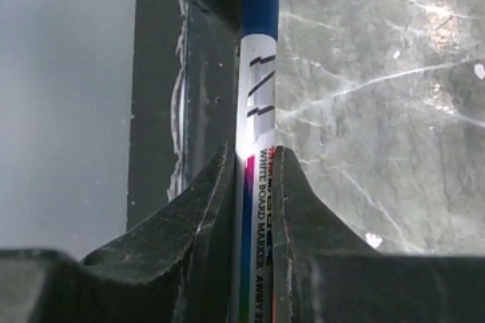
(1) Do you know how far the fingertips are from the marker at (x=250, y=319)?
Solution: My estimate: 4.6 centimeters.
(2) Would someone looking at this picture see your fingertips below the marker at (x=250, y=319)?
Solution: No.
